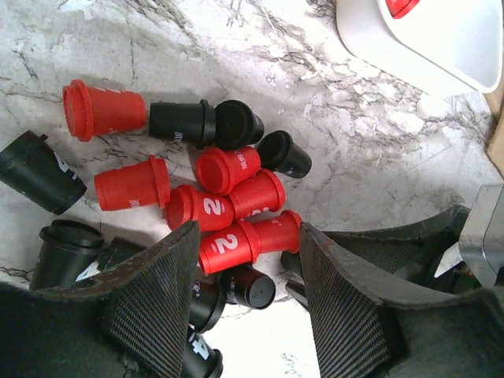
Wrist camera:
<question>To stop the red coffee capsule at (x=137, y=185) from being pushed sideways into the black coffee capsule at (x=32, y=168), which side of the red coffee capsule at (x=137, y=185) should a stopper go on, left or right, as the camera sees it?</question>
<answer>Left</answer>
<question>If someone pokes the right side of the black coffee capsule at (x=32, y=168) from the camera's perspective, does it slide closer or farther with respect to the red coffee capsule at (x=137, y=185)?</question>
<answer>Farther</answer>
